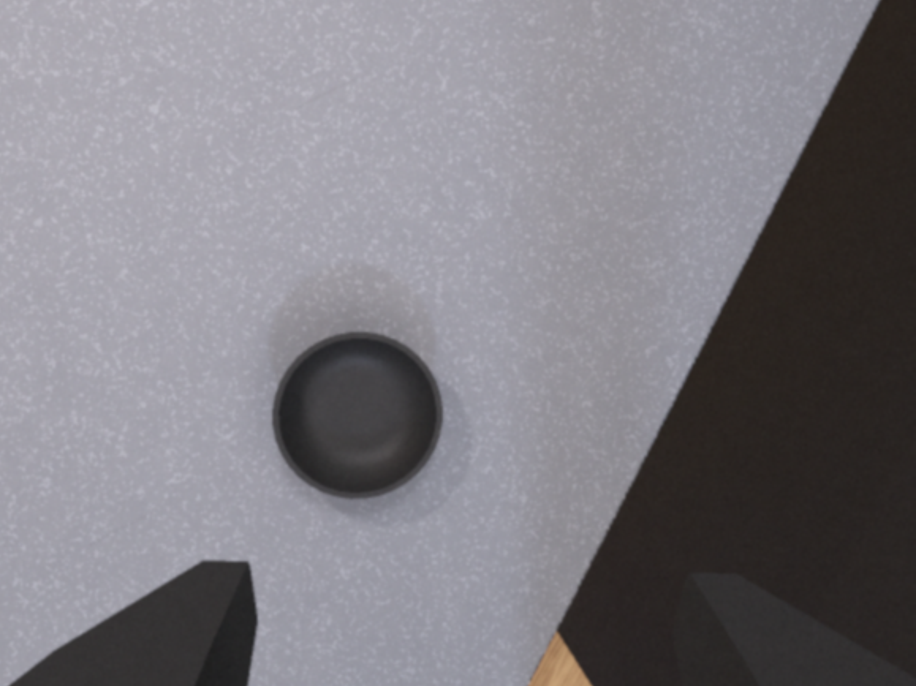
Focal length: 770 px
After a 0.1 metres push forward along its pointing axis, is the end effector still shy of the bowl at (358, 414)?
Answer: yes
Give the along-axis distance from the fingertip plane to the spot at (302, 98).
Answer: Approximately 0.277 metres.
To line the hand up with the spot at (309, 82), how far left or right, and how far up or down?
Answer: 0.064 metres to the left and 0.018 metres up in the tool frame.
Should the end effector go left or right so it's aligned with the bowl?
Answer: From what I can see, left.
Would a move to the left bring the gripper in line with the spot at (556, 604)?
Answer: no
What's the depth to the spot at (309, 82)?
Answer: 0.359 metres.
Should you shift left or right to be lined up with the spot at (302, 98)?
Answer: For the spot at (302, 98), it's left.
